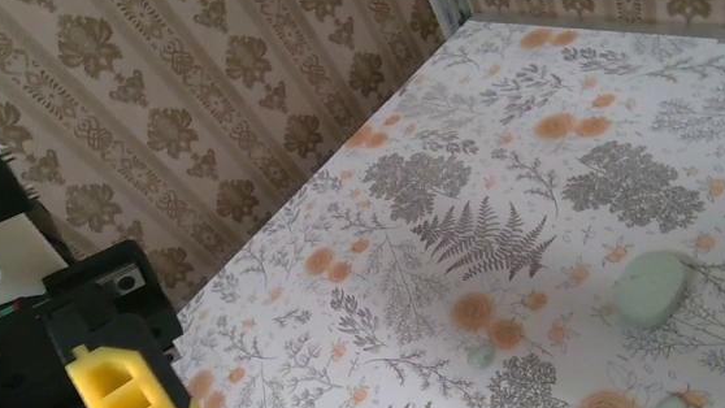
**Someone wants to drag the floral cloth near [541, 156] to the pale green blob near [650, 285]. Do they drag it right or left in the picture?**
right

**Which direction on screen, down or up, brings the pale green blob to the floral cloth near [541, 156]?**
up

